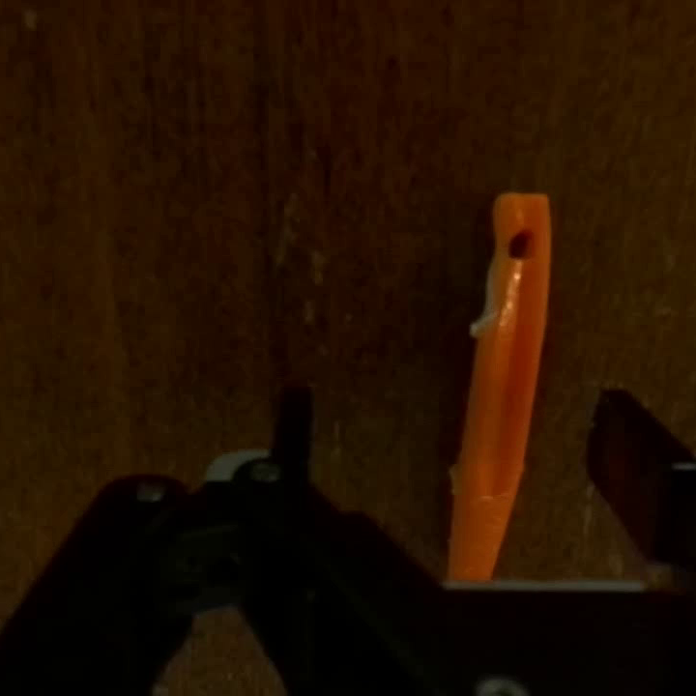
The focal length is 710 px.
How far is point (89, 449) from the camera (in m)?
0.19
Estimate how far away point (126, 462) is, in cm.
18.7
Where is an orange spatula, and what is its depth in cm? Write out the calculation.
Position in the image: (509, 377)
Edge pixels: (470, 384), (536, 394)
Size in the image = √((536 − 470)² + (394 − 384)²) = 67 px
True size ≈ 1.7 cm
Distance from the camera = focal length × true size / size in the image = 710 × 1.7 / 67 = 18.0 cm
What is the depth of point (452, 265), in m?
0.18
